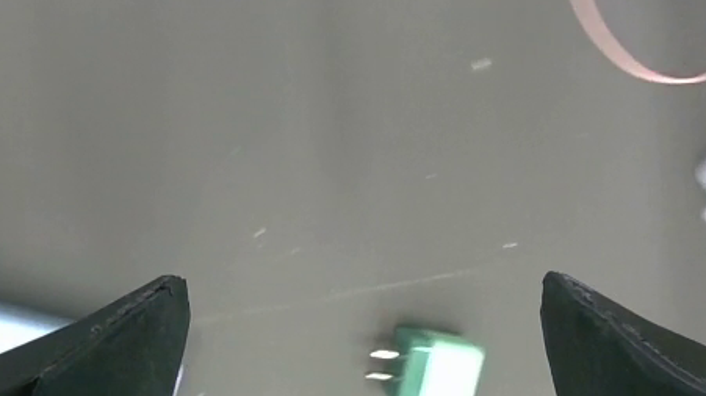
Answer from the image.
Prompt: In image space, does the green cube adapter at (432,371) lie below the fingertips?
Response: Yes.

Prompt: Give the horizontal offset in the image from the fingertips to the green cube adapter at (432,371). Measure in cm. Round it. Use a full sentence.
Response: Compared with the fingertips, the green cube adapter at (432,371) sits off to the side by 4 centimetres to the right.

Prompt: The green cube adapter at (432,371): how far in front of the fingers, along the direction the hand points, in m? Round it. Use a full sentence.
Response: To be level with the green cube adapter at (432,371), the gripper must still advance 0.06 metres.

